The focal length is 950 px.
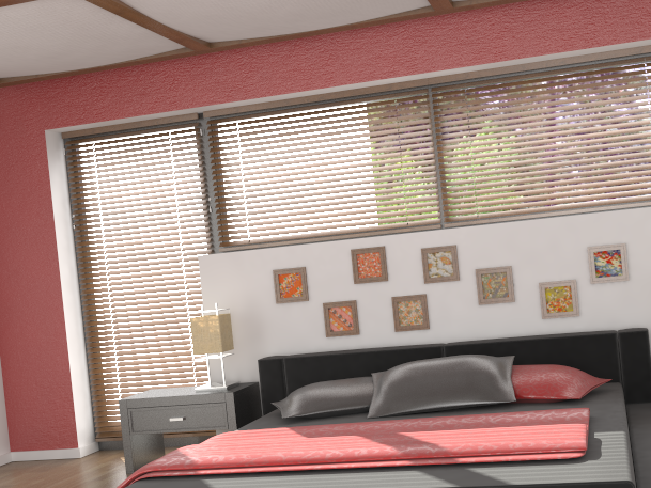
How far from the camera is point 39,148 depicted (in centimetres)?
614

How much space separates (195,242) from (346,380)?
5.38 feet

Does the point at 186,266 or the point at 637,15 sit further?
the point at 186,266

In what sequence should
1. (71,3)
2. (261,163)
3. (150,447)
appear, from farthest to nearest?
(261,163) > (150,447) > (71,3)

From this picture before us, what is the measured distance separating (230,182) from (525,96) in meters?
1.87

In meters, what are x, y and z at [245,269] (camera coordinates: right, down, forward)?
(-0.47, 0.15, 5.64)

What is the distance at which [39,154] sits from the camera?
6.14m

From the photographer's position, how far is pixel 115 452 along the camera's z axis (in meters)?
6.14

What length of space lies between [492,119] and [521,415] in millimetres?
2135

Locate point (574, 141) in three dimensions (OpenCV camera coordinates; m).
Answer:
(1.43, -0.59, 5.42)

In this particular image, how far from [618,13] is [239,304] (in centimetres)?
269

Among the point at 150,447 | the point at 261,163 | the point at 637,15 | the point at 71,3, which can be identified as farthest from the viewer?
the point at 261,163

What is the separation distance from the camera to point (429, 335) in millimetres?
5326

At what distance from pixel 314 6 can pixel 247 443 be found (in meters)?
2.14

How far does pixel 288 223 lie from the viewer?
5.92 metres

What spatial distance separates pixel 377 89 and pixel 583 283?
1.67 m

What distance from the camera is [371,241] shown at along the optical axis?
542 centimetres

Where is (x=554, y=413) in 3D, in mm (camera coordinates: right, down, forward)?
(952, 707, 3889)

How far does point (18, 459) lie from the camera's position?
6.17 m

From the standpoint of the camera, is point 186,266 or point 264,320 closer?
point 264,320

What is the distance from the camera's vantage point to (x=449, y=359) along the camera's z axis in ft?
15.2

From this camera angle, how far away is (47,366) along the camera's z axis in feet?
20.1

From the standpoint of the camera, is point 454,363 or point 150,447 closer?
point 454,363
